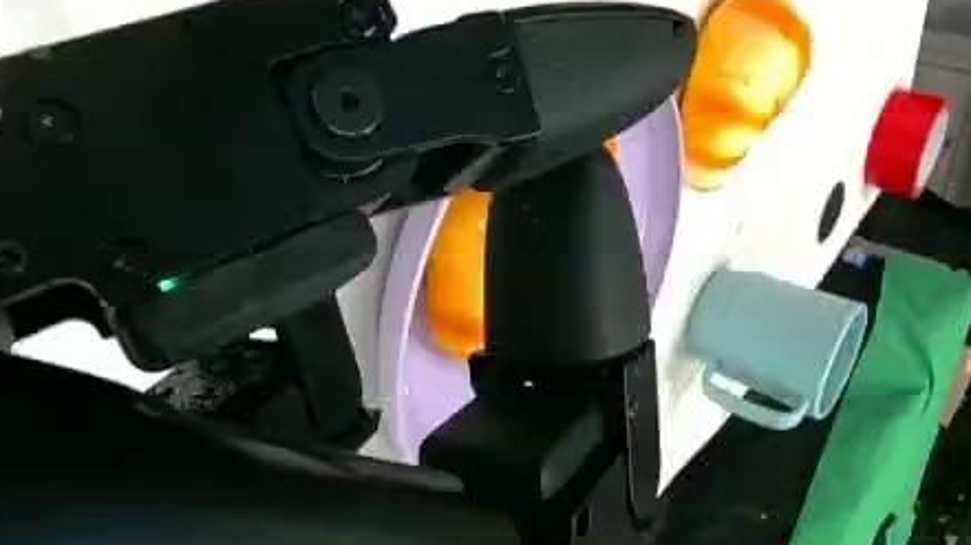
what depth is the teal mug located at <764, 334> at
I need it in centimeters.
Somewhere near 53.5cm.
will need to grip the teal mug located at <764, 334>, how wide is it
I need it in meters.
The teal mug located at <764, 334>: about 0.113m.
